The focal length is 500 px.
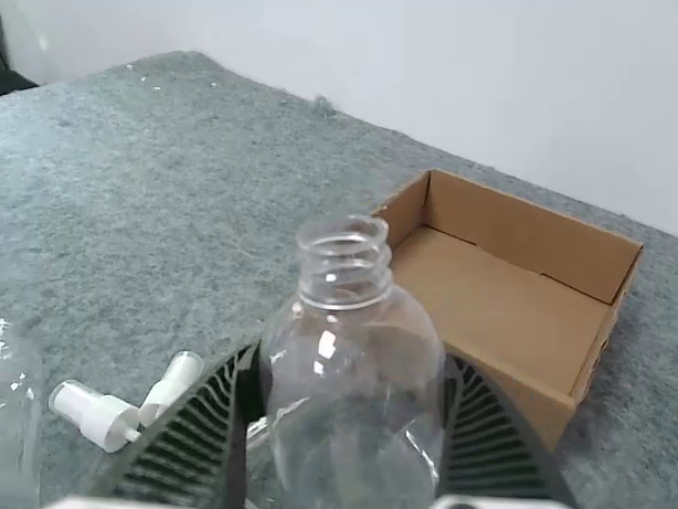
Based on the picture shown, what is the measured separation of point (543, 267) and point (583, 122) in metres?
0.154

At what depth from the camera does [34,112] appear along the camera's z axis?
0.543 m

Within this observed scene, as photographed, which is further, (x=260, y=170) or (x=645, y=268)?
(x=260, y=170)

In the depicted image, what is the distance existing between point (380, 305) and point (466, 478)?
0.041 metres

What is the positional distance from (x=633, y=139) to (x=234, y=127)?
1.245ft

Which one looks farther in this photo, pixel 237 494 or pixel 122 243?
pixel 122 243

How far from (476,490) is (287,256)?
0.299 m

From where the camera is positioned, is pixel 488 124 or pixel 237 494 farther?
pixel 488 124

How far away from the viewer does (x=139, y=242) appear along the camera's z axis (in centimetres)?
37.6

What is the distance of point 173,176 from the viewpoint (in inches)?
17.86

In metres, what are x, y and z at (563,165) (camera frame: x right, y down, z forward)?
(0.206, -0.082, 0.455)

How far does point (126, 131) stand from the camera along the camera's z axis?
51.8 cm

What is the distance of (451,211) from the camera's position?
386 millimetres

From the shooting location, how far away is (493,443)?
9.1 centimetres

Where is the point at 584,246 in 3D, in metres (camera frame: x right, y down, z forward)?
(0.165, -0.005, 0.332)

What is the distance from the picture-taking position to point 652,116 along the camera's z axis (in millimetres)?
393

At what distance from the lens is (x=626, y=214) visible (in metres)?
0.440

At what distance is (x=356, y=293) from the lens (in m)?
0.110

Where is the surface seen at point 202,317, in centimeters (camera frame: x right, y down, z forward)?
(-8.7, 4.0, 32.0)

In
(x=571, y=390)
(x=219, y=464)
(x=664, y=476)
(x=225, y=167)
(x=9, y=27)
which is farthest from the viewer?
(x=9, y=27)

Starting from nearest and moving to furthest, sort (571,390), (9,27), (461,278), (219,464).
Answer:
(219,464), (571,390), (461,278), (9,27)

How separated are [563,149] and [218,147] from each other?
0.328 meters

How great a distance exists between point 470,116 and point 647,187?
6.62 inches
